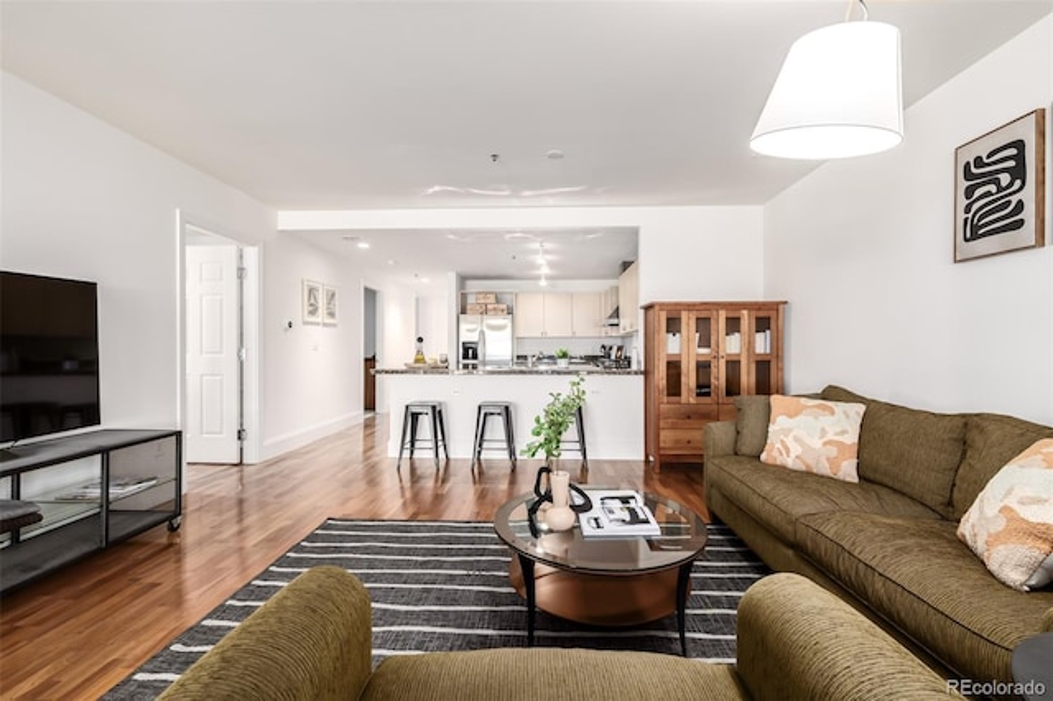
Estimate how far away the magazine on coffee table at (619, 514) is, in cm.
218.4
